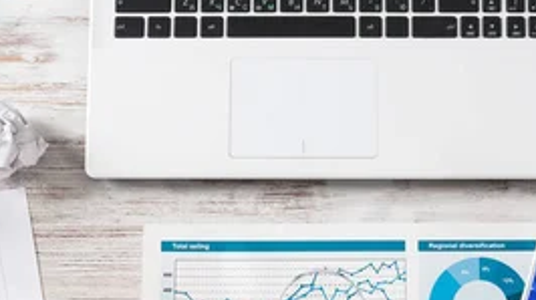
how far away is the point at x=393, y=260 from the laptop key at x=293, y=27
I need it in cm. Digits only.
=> 17.9
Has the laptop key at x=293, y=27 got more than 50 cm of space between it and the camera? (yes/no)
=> Yes.
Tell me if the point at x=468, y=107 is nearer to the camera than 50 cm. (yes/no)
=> No.
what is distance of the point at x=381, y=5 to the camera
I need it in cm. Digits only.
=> 118.3
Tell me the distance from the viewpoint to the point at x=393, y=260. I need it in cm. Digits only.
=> 118.0
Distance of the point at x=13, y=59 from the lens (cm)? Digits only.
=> 120.8
